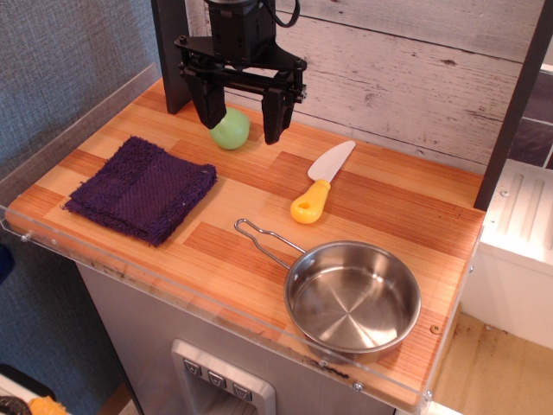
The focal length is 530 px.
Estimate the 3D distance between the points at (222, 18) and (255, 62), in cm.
3.6
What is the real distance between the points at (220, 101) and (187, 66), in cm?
4.4
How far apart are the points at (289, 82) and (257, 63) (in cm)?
2.8
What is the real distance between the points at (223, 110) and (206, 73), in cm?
4.6
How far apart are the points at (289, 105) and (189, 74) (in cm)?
7.7
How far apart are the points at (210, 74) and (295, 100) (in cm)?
7.0
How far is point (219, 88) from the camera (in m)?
0.42
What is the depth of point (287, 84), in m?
0.37
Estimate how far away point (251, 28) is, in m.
0.35
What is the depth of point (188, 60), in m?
0.40
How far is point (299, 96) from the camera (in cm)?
37.0
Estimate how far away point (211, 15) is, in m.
0.35
